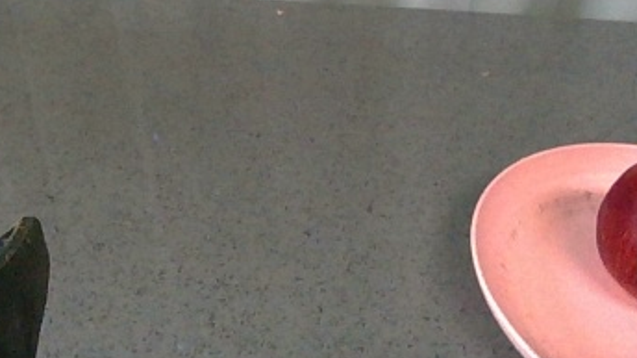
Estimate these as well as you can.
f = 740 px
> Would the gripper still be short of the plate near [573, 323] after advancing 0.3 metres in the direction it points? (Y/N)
N
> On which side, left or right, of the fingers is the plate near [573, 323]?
right
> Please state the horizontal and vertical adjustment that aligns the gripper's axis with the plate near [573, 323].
0.152 metres to the right, then 0.229 metres down
